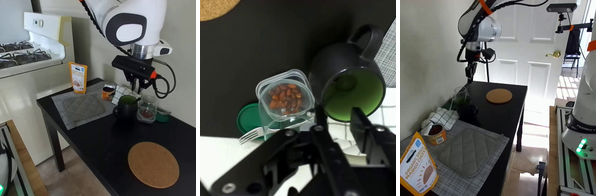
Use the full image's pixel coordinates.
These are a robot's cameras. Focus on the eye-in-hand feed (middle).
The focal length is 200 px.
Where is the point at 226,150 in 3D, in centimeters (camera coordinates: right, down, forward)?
(-15.7, 11.5, 44.0)

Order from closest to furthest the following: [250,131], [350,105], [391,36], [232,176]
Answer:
[232,176] < [350,105] < [391,36] < [250,131]

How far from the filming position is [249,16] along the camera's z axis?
29.7cm

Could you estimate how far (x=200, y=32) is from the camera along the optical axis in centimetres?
30.3

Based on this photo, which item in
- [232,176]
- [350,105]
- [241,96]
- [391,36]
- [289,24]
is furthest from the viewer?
[241,96]

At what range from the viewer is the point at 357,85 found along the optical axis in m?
0.267

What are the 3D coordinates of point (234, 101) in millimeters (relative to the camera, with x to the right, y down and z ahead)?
(-119, 7, 377)

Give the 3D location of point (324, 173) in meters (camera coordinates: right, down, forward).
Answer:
(0.011, 0.032, 0.085)

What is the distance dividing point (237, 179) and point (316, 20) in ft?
0.905

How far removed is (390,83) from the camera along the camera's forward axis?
1.263ft

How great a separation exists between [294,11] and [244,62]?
0.115m

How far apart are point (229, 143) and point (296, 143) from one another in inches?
13.86

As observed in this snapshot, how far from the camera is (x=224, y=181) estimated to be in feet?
0.273

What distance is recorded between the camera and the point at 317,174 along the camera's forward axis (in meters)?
0.090

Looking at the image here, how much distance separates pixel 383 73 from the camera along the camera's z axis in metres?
0.372

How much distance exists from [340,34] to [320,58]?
2.44 inches

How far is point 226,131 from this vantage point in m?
0.416

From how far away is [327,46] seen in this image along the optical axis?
30.7 centimetres

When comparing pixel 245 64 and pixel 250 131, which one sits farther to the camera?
pixel 250 131

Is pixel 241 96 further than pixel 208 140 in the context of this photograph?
No

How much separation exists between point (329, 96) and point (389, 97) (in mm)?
175

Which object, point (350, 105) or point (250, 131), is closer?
point (350, 105)

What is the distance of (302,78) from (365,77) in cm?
12.1
